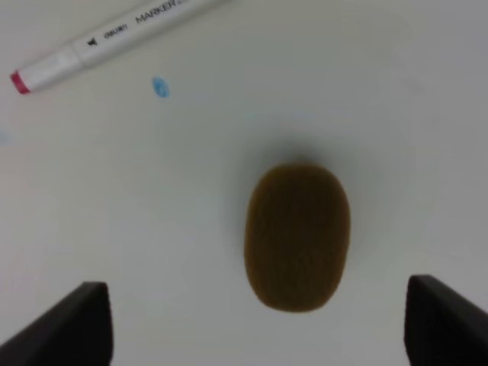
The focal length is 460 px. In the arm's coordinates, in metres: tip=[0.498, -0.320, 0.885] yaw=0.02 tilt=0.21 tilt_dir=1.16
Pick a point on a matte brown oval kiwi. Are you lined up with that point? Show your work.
Matte brown oval kiwi: pixel (299, 220)
Where the gripper would land: (228, 186)
Gap right in the picture ≈ 0.034 m
Gap up in the picture ≈ -0.011 m
Picture right, in the arm's axes = (cos(yaw), sin(yaw)) = (cos(0.02), sin(0.02)) = (1.000, 0.020)
Picture up, in the arm's axes = (-sin(yaw), cos(yaw)) = (-0.020, 1.000)
Move = gap right × picture right + gap up × picture up = 0.034 × (1.000, 0.020) + (-0.011) × (-0.020, 1.000) = (0.034, -0.010) m
Goal = tip + move = (0.498, -0.320) + (0.034, -0.010) = (0.532, -0.330) m
Length of the move = √(0.034² + (-0.010)²) = 0.035 m
Lined up (within 0.02 m)? 0.035 ≥ 0.02, so no
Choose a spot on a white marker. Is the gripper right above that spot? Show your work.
White marker: pixel (155, 17)
Where the gripper would land: (228, 186)
Gap right in the picture ≈ -0.037 m
Gap up in the picture ≈ 0.091 m
Picture right, in the arm's axes = (cos(yaw), sin(yaw)) = (cos(0.02), sin(0.02)) = (1.000, 0.020)
Picture up, in the arm's axes = (-sin(yaw), cos(yaw)) = (-0.020, 1.000)
Move = gap right × picture right + gap up × picture up = -0.037 × (1.000, 0.020) + 0.091 × (-0.020, 1.000) = (-0.039, 0.090) m
Goal = tip + move = (0.498, -0.320) + (-0.039, 0.090) = (0.459, -0.230) m
Length of the move = √((-0.039)² + 0.090²) = 0.098 m
Lined up (within 0.02 m)? 0.098 ≥ 0.02, so no
